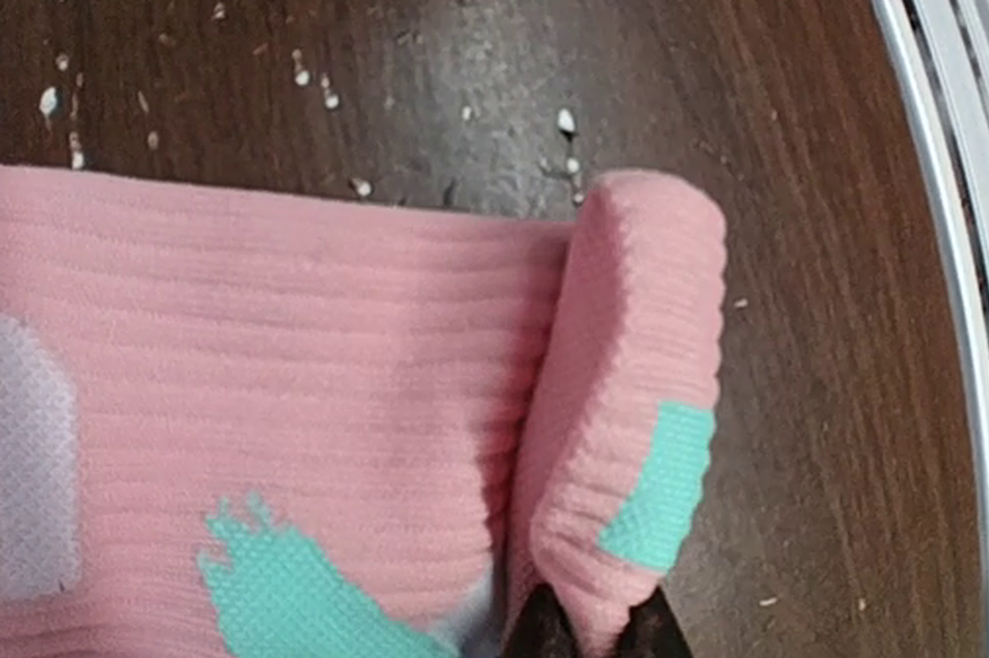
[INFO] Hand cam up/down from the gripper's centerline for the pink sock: up
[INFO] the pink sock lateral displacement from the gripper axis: left 44 mm
